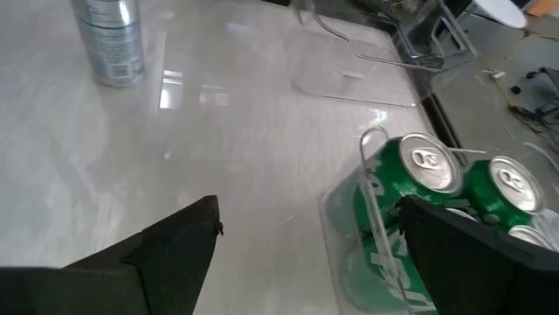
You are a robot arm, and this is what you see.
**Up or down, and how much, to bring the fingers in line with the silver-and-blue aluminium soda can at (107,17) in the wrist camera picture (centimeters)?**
8.4 cm up

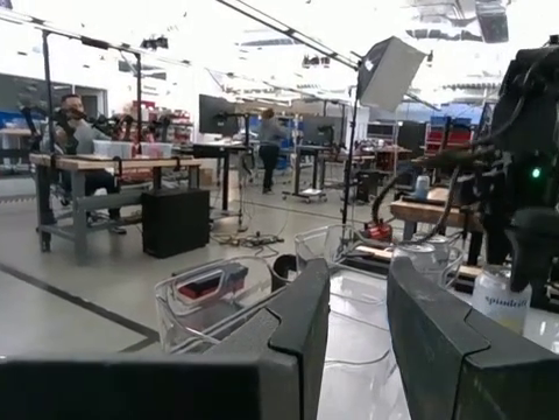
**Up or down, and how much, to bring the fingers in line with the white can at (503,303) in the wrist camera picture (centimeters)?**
18.4 cm down

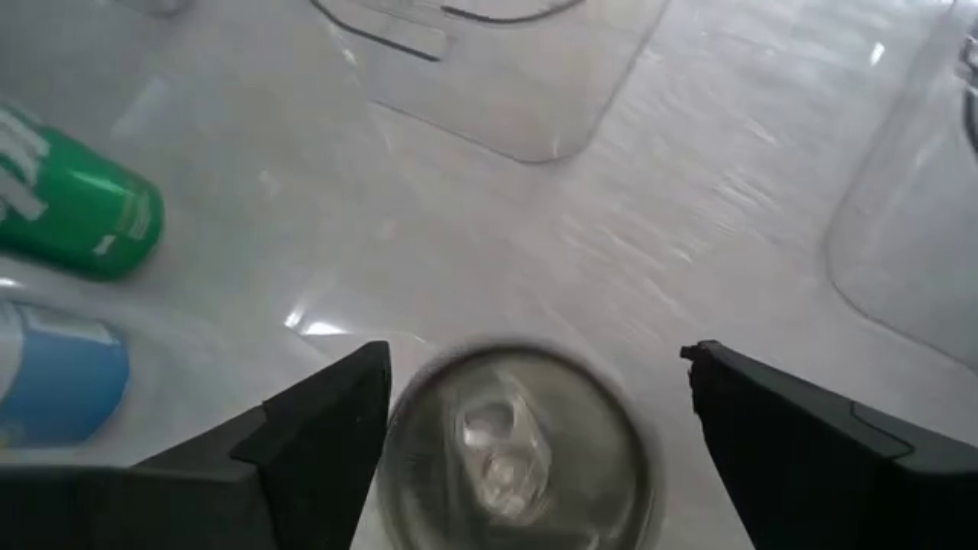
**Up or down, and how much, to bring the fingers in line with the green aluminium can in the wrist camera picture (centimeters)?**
0.5 cm up

